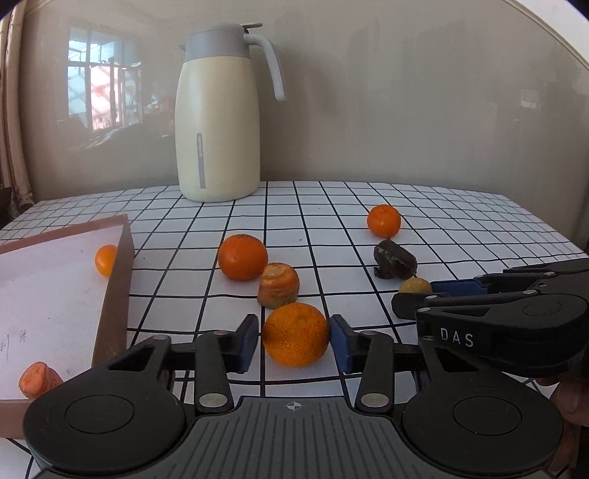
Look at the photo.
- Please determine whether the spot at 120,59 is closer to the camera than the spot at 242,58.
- no
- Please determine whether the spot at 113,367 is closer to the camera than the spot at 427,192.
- yes
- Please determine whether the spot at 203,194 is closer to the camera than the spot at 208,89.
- no
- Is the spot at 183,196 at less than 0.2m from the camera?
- no
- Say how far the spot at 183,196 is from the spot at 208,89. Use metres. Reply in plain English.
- 0.179m or so.
